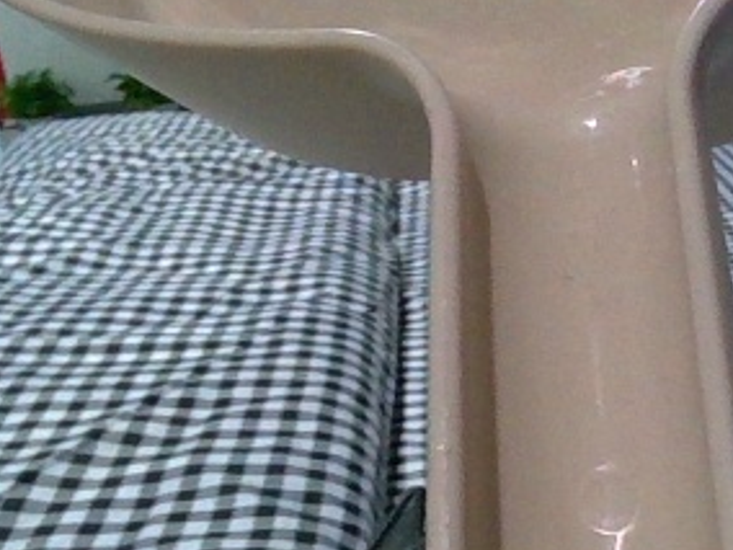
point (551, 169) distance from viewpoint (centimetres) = 11
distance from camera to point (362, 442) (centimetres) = 61
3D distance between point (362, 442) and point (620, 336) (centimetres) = 52
